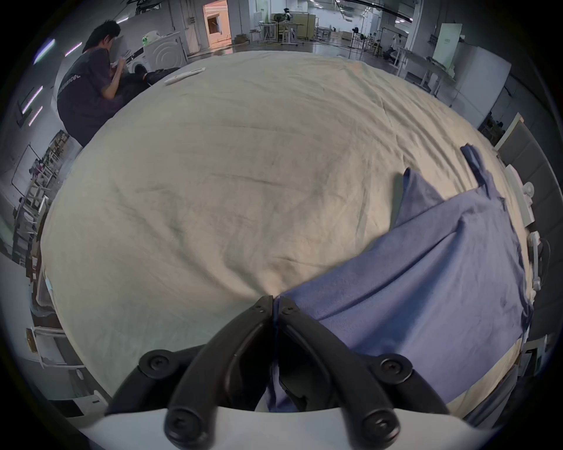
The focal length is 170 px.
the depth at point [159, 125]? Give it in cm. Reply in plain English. Along the camera's viewing axis, point [159, 125] is 21.3 cm out.
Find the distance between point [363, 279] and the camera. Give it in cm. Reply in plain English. In this image, the depth of point [363, 279] is roughly 11.4 cm.
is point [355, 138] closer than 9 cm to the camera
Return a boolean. false
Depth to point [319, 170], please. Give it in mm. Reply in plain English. From where the picture was taken, point [319, 170] is about 156 mm away.
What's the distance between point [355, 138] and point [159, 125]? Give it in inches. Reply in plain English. From point [355, 138] to point [159, 125] it is 12.8 in.
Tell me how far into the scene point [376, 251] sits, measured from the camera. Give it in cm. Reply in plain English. In this image, the depth of point [376, 251] is roughly 12.1 cm.
